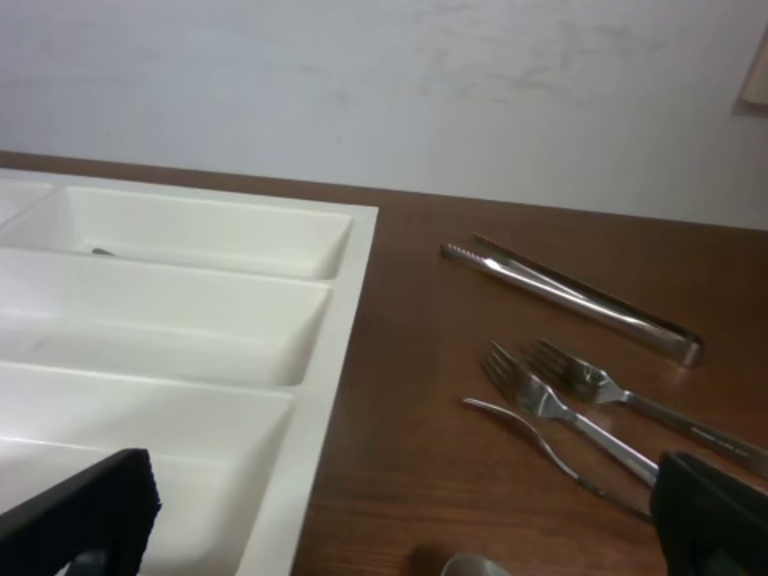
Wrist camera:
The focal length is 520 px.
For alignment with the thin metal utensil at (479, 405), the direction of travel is right.
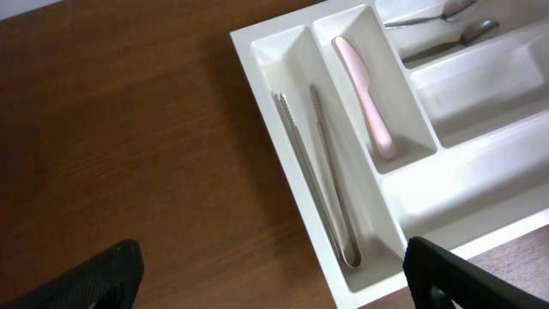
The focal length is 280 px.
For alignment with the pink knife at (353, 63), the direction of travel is right.
